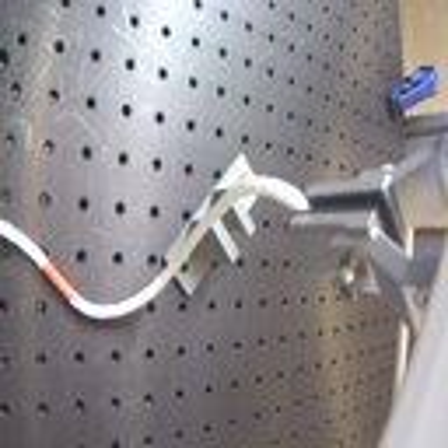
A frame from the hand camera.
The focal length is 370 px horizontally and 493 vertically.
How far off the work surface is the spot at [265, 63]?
Its height is 0.0 in.
